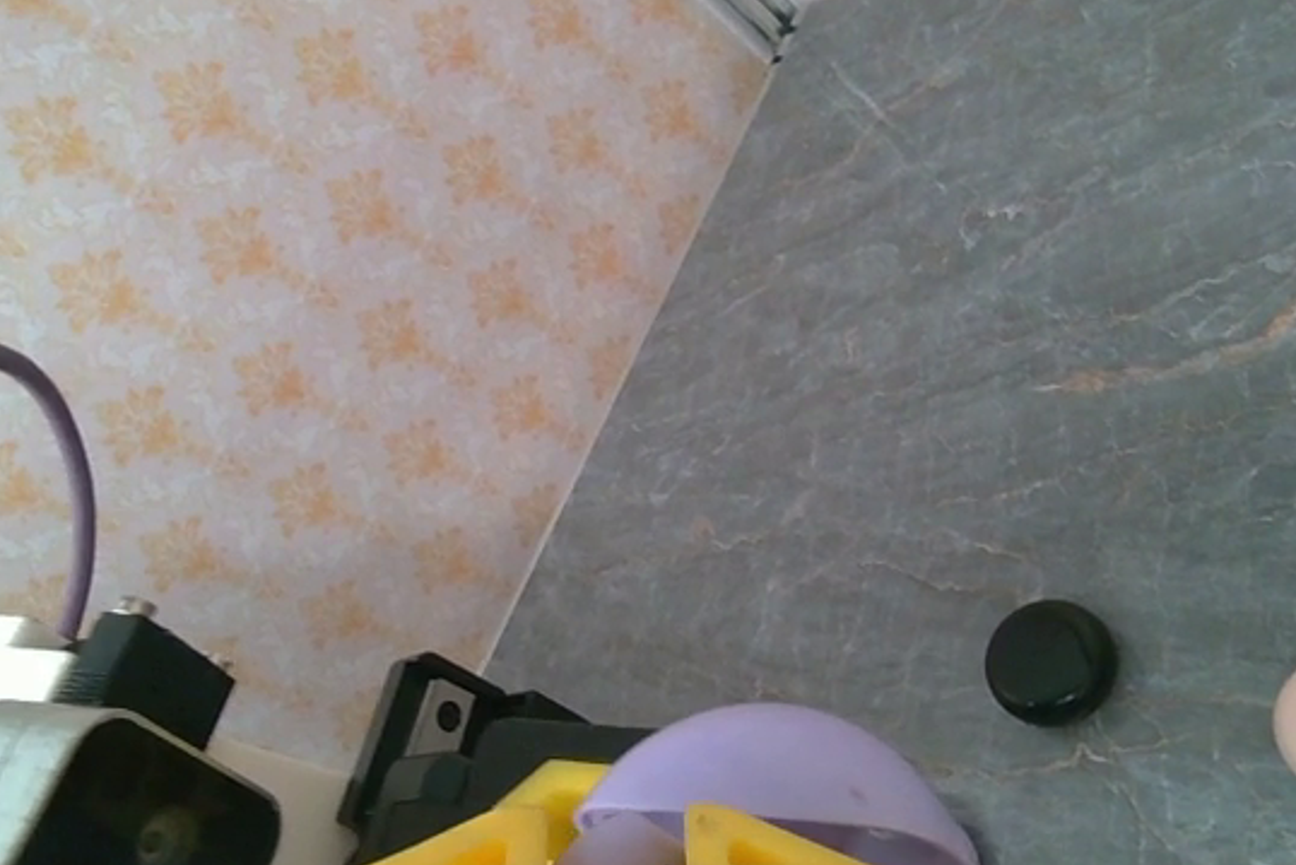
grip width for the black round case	4.7 centimeters
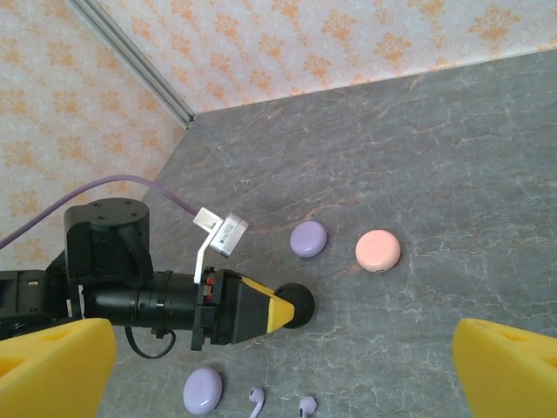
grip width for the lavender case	5.0 centimeters
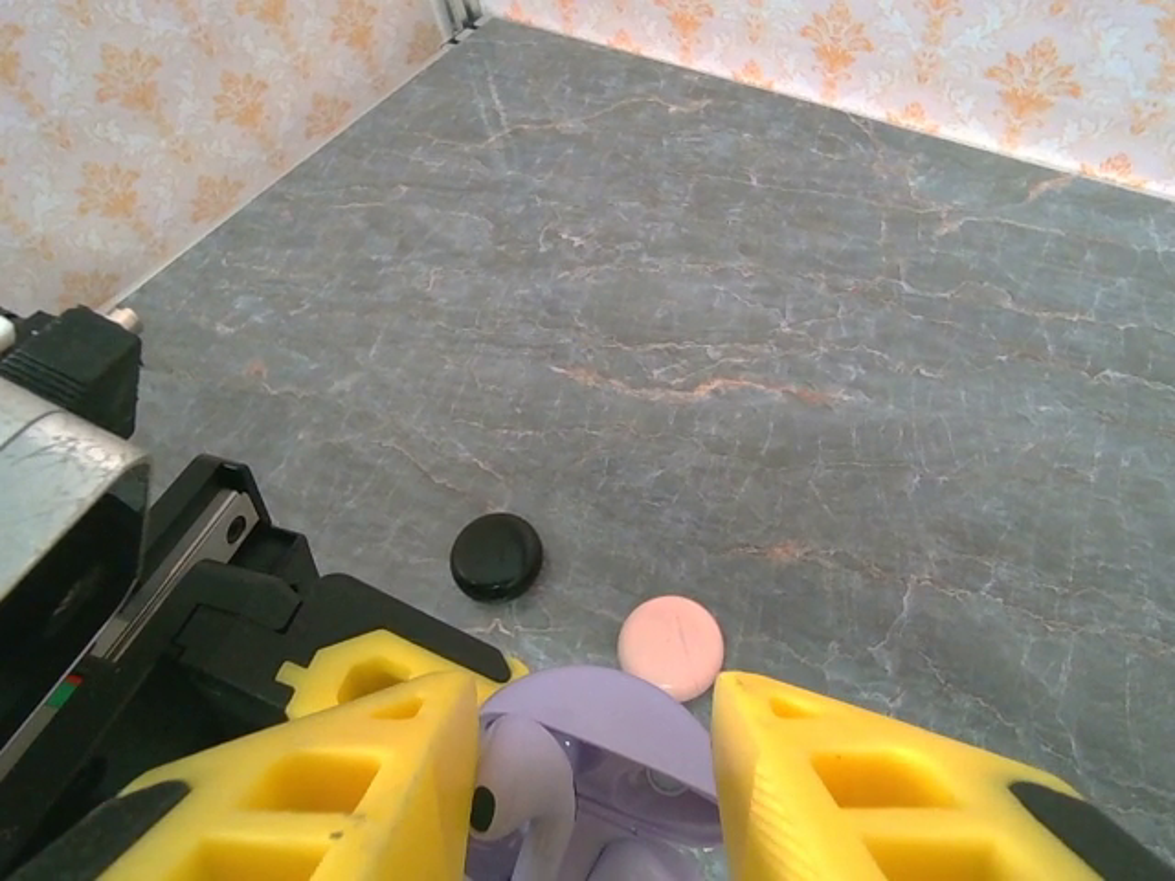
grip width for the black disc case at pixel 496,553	4.8 centimeters
